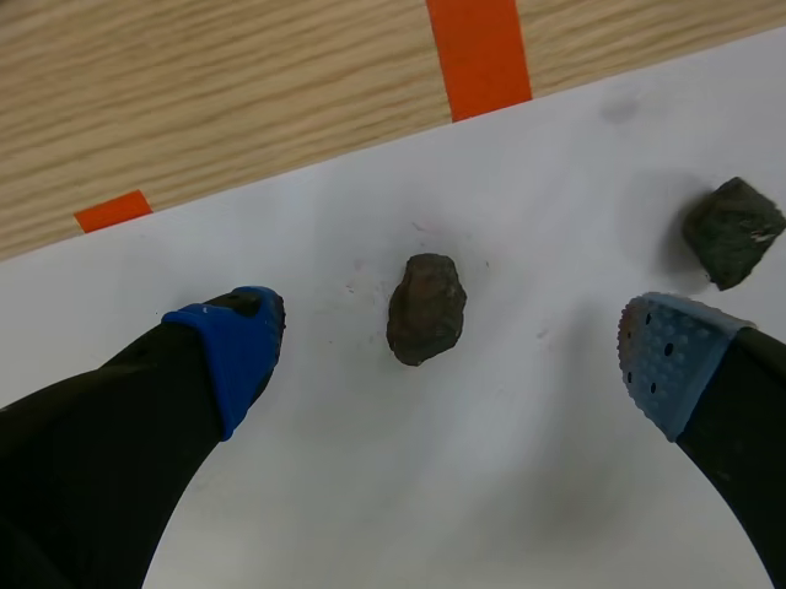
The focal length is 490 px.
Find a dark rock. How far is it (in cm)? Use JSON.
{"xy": [430, 300], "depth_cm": 12.1}
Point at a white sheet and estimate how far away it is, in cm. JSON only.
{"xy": [500, 465], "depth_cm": 16.0}
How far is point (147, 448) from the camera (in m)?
0.077
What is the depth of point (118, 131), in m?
0.121
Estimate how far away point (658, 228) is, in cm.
13.3
